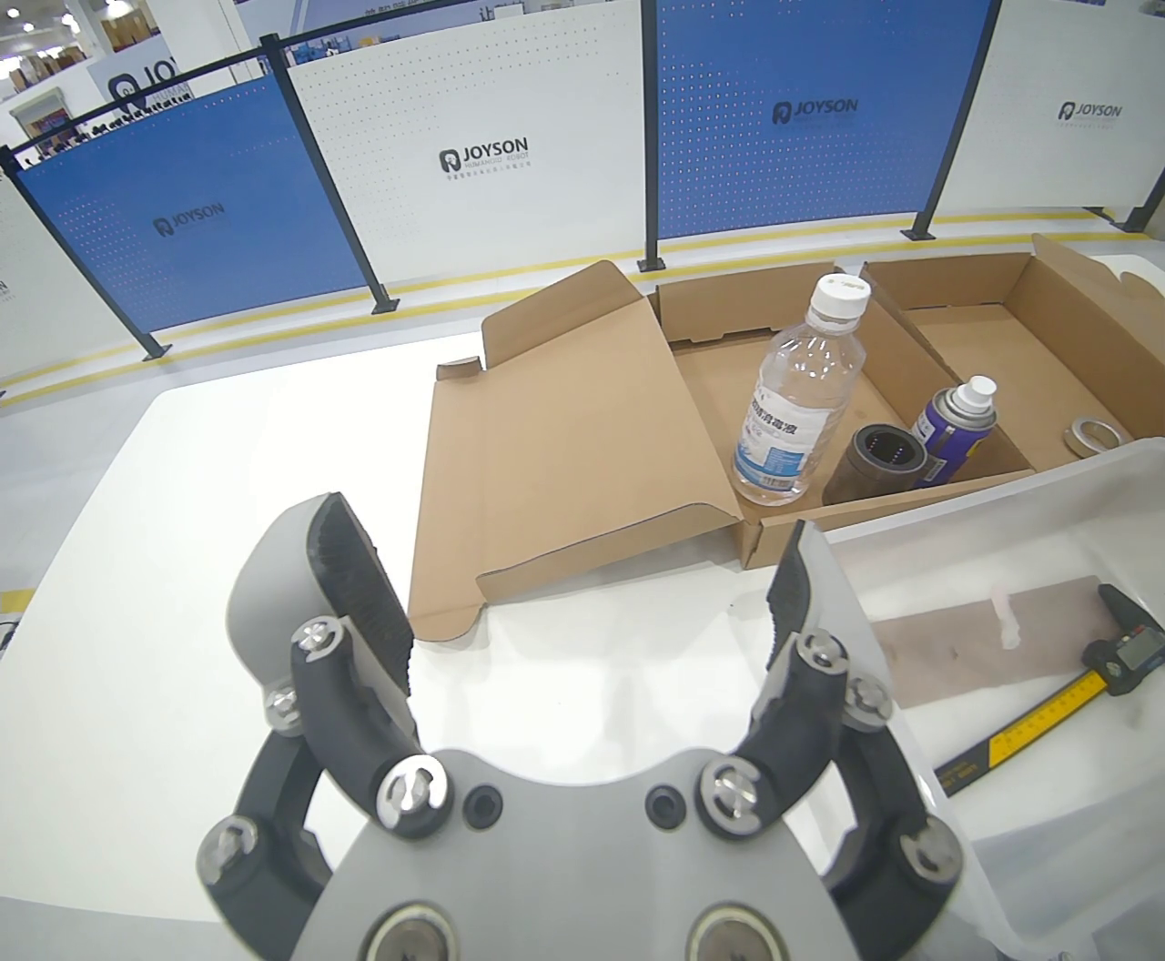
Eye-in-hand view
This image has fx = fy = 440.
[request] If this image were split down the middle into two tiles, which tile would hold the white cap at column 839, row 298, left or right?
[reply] right
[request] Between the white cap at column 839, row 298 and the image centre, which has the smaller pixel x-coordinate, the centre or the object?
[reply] the centre
